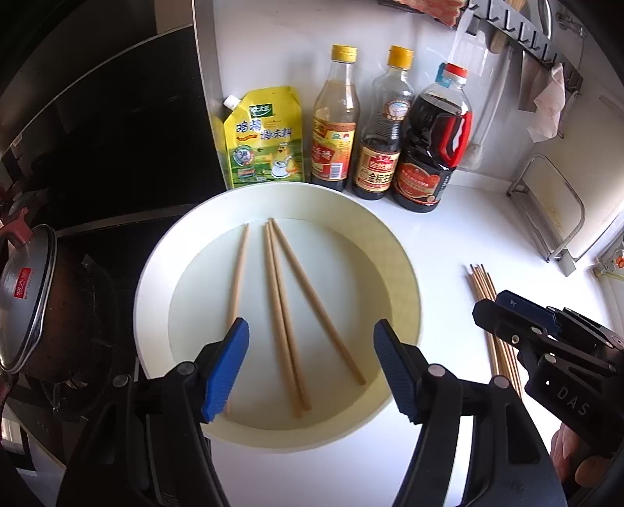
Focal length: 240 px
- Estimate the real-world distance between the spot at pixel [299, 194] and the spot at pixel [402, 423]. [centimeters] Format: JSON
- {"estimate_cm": 30.4}
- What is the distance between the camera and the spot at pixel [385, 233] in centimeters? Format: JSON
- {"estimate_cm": 25.8}
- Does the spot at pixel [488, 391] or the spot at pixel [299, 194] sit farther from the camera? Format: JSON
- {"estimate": "spot at pixel [299, 194]"}
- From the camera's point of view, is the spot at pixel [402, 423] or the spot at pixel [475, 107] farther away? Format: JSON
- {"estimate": "spot at pixel [475, 107]"}
